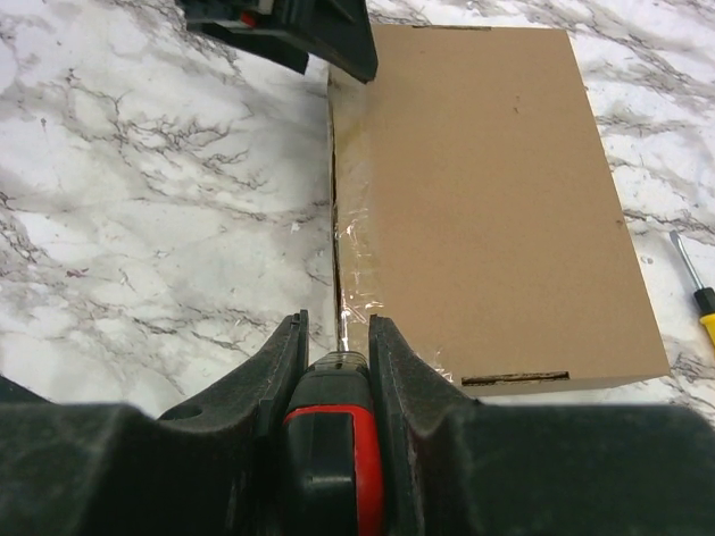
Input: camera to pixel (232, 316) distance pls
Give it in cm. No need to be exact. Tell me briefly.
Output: 30cm, roughly.
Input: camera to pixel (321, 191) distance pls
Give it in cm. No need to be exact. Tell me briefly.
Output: 34cm, roughly.
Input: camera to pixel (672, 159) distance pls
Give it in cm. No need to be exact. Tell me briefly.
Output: 37cm, roughly.
